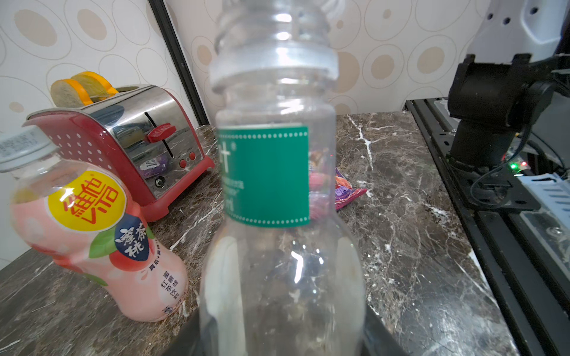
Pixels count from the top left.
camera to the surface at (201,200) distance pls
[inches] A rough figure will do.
roughly 16 in
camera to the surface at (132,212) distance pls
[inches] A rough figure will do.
roughly 7 in
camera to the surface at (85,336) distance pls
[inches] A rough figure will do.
roughly 9 in
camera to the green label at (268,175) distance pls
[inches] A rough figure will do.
roughly 2 in
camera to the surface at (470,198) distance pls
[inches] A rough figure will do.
roughly 11 in
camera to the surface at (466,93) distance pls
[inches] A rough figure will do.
roughly 10 in
